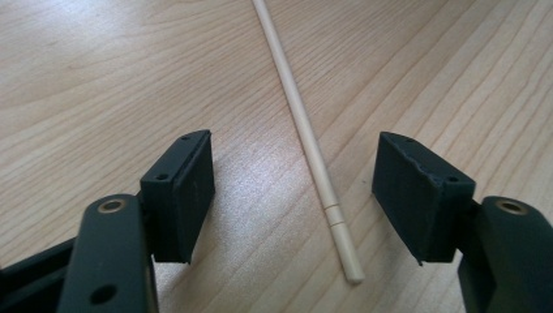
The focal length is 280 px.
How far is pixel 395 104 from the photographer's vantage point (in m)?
0.128

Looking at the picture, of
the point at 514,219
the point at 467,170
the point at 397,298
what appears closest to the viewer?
the point at 514,219

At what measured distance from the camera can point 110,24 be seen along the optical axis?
139 mm

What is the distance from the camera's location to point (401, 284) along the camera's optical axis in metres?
0.097

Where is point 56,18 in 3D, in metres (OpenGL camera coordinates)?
(-0.109, 0.068, -0.139)

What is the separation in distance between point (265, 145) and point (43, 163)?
0.280 feet

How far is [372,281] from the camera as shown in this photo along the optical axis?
0.318 ft

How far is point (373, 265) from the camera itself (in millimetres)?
99

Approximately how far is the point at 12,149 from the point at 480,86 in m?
0.204

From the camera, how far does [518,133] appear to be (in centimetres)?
12.4

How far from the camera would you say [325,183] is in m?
0.108

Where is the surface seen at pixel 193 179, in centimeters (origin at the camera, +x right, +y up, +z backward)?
(-2.3, -0.6, -7.7)

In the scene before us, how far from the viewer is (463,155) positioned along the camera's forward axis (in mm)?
119

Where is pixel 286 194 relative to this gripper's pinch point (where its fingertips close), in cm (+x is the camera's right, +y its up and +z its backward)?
(-0.1, -1.9, 0.0)

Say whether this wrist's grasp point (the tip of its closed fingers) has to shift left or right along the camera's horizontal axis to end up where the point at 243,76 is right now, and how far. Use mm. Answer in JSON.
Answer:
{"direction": "left", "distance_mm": 20}

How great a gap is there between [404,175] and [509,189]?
6.7 centimetres

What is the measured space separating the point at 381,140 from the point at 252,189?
0.050 metres

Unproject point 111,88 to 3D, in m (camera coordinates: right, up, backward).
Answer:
(-0.072, 0.030, -0.123)

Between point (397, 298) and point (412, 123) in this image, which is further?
point (412, 123)

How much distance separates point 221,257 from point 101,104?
8.2cm

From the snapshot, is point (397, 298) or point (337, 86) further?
point (337, 86)

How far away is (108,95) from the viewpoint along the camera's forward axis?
0.399 feet

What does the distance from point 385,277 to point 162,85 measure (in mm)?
118

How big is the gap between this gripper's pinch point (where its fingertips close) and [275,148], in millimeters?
10

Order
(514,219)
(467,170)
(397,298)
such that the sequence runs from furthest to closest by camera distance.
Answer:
(467,170)
(397,298)
(514,219)

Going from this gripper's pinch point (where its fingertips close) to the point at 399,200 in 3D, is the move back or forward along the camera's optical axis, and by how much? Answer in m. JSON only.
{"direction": "back", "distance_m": 0.024}

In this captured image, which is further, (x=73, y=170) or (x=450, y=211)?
(x=73, y=170)
